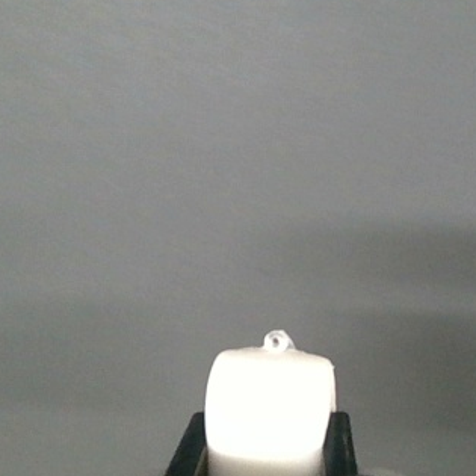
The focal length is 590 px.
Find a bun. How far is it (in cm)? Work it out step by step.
Location: (269, 461)
Edge pixels: (207, 460), (324, 467)
Size in pixels = sqrt((324 - 207)**2 + (467 - 460)**2) = 117 px
Actual size ~ 2.8 cm
Distance = focal length * actual size / size in pixels = 590 * 2.8 / 117 = 14.1 cm
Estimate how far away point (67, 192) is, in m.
0.29
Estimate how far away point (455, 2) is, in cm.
26.9
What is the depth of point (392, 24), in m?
0.27
